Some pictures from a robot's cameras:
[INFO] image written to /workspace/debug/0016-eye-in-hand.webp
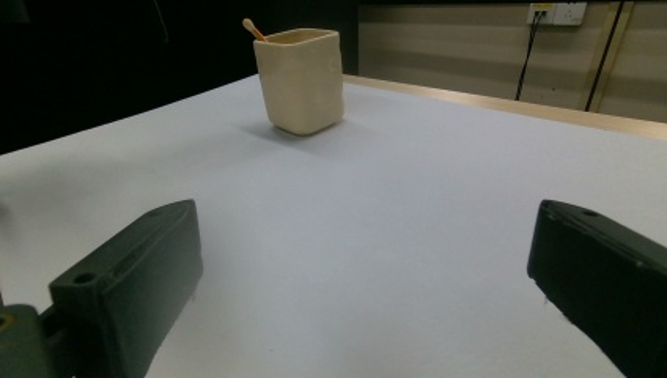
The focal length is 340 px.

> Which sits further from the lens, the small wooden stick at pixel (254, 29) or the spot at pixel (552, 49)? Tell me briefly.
That would be the spot at pixel (552, 49).
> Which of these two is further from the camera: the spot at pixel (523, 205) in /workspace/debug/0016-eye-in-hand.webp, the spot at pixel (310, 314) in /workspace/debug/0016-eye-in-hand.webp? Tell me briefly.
The spot at pixel (523, 205) in /workspace/debug/0016-eye-in-hand.webp sits farther back.
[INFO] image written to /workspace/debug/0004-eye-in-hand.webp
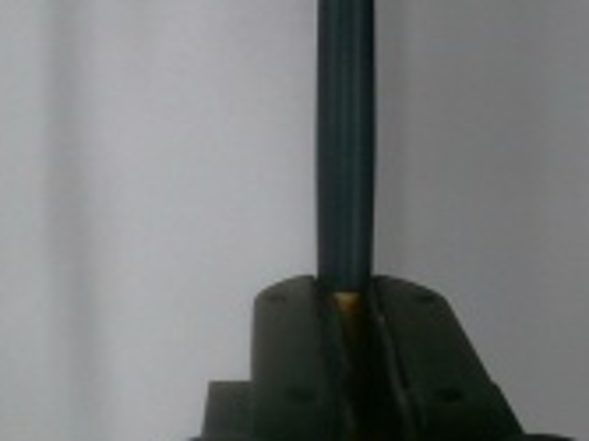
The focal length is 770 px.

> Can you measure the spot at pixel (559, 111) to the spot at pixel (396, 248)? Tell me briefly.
Around 54 mm, point to point.
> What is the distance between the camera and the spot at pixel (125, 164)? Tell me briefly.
It's 182 mm away.
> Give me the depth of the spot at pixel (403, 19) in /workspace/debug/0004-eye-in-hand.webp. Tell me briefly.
It's roughly 193 mm from the lens.
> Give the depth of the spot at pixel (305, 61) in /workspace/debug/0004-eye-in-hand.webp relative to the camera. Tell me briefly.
Roughly 190 mm from the viewpoint.
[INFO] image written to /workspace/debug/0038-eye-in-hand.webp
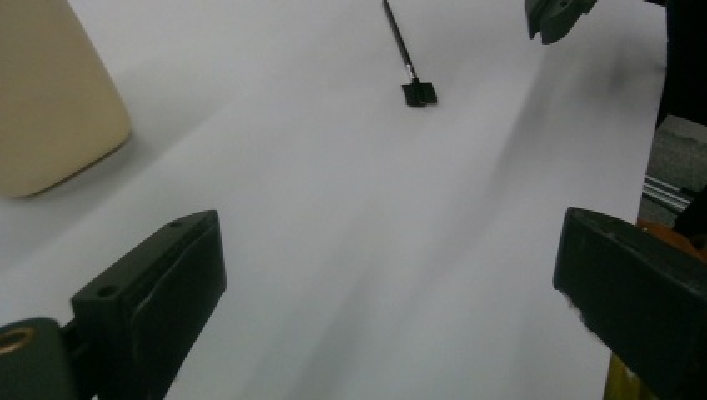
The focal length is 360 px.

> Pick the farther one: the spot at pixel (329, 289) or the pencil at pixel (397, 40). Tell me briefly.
The pencil at pixel (397, 40) is the more distant one.
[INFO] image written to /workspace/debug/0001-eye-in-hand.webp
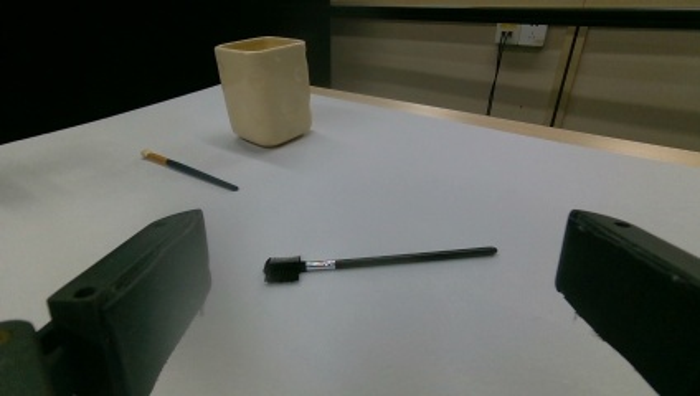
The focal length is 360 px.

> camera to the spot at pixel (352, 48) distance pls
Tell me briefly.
It's roughly 1663 mm from the lens.
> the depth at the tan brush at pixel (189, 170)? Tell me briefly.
Roughly 378 mm.
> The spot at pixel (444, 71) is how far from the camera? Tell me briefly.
Depth: 1490 mm.
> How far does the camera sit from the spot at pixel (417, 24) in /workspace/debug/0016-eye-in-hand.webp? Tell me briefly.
1489 mm.
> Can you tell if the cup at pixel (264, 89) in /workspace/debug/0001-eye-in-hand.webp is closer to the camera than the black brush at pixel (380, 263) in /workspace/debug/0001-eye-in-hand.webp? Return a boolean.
false
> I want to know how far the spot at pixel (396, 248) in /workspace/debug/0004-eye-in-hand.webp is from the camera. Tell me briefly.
Close to 187 mm.
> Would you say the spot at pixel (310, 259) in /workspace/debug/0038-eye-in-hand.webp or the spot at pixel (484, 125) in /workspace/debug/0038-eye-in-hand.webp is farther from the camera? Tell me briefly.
The spot at pixel (484, 125) in /workspace/debug/0038-eye-in-hand.webp is deeper.
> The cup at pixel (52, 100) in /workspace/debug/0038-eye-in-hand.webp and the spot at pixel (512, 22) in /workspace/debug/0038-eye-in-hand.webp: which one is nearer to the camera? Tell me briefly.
Looks like the cup at pixel (52, 100) in /workspace/debug/0038-eye-in-hand.webp.
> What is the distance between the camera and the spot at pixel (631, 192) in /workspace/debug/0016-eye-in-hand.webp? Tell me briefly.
Its depth is about 270 mm.
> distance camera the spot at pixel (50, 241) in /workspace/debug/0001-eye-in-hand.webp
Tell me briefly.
The spot at pixel (50, 241) in /workspace/debug/0001-eye-in-hand.webp sits about 288 mm away.
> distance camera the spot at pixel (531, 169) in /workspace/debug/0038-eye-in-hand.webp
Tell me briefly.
251 mm from the camera.
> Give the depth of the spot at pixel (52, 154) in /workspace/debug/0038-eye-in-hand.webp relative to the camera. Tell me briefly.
Depth: 196 mm.
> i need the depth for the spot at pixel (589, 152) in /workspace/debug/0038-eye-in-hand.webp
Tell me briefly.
I'd estimate 267 mm.
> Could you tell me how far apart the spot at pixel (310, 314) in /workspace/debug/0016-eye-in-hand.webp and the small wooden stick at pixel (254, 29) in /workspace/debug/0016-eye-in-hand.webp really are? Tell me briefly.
Looks like 331 mm.
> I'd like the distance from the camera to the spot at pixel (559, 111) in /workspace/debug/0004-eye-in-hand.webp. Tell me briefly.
It's roughly 195 mm from the lens.
